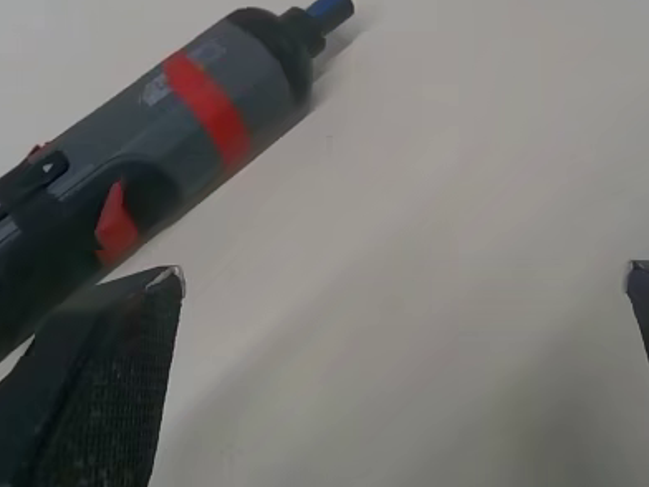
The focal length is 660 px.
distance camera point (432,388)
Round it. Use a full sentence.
The camera sees point (432,388) at a depth of 14 centimetres.

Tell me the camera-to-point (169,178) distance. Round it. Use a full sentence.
The depth of point (169,178) is 17 centimetres.

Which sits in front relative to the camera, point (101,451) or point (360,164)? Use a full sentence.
Looking at point (101,451) and point (360,164), the camera sits closer to point (101,451).

